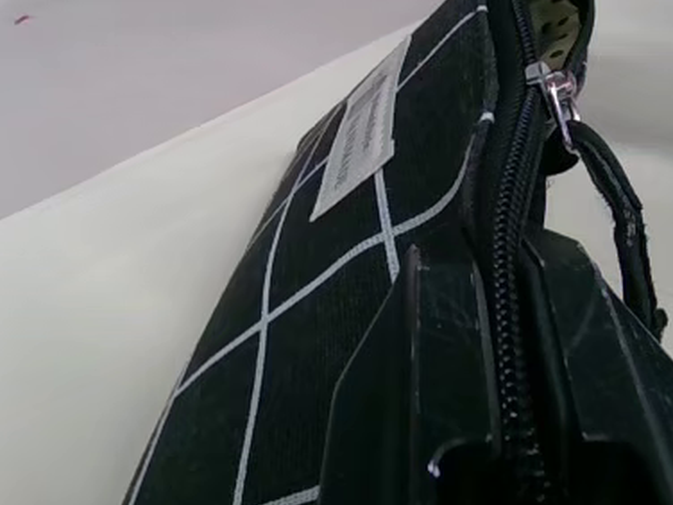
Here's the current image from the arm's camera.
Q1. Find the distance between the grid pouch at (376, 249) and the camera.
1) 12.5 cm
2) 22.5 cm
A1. 1

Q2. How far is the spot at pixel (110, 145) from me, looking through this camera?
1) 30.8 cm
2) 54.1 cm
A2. 1

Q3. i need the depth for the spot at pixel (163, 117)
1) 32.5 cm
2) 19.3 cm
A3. 1

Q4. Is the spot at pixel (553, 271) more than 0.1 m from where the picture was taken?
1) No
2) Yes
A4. 1

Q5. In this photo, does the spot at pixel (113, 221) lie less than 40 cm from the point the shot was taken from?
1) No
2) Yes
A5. 2

